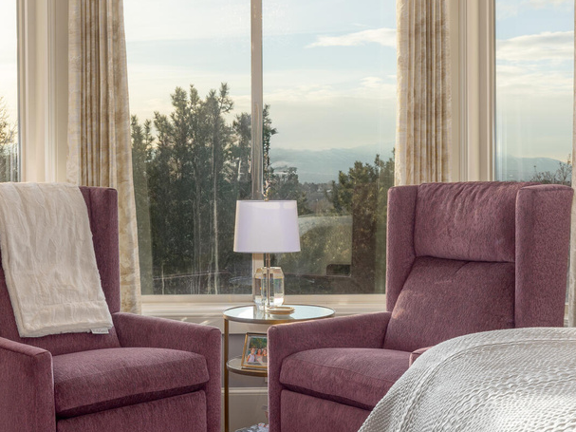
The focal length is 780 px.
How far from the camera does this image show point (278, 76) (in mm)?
3881

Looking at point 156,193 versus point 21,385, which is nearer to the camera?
point 21,385

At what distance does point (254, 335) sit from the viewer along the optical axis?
10.8 feet

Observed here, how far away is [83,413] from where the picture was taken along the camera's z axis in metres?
2.47

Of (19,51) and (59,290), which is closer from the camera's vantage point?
(59,290)

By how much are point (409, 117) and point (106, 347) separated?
67.1 inches

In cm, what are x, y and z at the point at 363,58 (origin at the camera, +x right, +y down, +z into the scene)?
(38, -78, 389)

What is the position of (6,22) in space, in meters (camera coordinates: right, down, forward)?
(-1.34, -0.92, 3.64)

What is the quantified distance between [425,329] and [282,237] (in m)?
0.65

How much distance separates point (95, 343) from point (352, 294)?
1.40 metres

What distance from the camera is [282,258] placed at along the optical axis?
389 cm

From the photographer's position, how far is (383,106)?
3.89m

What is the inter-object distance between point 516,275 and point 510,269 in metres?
0.11

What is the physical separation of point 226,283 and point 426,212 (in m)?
1.17

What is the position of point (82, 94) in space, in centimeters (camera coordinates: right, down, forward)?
(-95, -56, 355)

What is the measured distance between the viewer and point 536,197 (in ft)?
8.88

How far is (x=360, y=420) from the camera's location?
8.34ft

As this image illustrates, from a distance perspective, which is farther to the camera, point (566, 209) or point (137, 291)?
point (137, 291)

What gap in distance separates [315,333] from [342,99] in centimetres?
143

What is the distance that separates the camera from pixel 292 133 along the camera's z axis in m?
3.89

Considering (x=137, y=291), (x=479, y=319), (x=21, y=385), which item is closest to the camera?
(x=21, y=385)

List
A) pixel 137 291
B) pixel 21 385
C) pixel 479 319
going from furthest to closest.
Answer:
pixel 137 291
pixel 479 319
pixel 21 385

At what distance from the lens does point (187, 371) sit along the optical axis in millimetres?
2720
